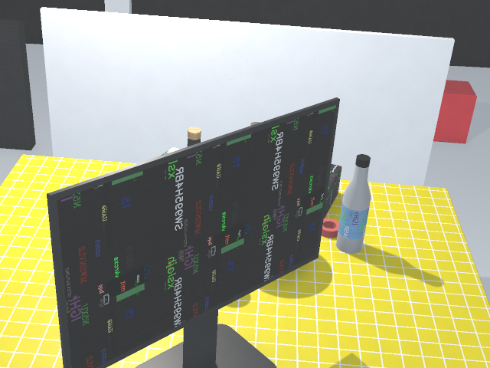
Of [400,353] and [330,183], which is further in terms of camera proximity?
[330,183]

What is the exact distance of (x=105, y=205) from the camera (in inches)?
36.68

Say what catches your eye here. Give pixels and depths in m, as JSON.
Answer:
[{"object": "bottle", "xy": [354, 208], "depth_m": 1.546}]

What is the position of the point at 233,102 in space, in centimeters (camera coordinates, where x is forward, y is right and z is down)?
(210.6, -3.5, -24.2)

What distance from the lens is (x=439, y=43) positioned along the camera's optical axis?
1980 mm

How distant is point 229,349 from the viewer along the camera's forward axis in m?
1.305

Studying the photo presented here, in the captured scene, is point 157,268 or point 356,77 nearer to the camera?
point 157,268

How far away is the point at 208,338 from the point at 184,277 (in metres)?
0.180

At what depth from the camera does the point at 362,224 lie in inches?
61.86

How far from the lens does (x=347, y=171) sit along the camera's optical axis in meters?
2.200

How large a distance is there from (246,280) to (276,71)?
3.179 feet

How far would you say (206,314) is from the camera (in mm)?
1182

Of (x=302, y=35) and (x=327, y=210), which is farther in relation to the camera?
(x=302, y=35)

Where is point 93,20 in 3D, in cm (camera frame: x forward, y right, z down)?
(200.4, -42.9, -46.1)

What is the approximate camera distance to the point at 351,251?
160.3 cm

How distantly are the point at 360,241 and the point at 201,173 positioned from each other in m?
0.669

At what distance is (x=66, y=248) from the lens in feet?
3.016

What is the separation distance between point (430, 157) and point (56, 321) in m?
2.865
